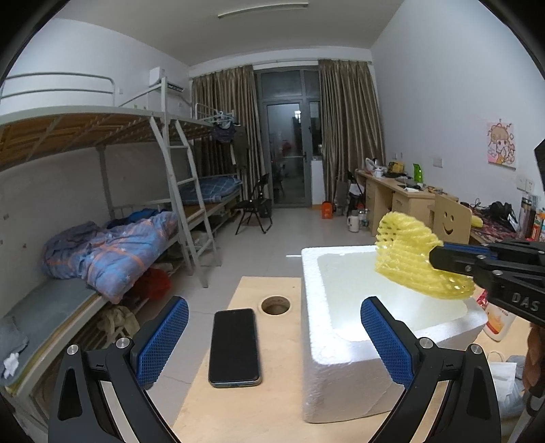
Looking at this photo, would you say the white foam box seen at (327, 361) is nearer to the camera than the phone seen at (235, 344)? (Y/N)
Y
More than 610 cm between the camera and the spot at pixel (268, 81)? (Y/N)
N
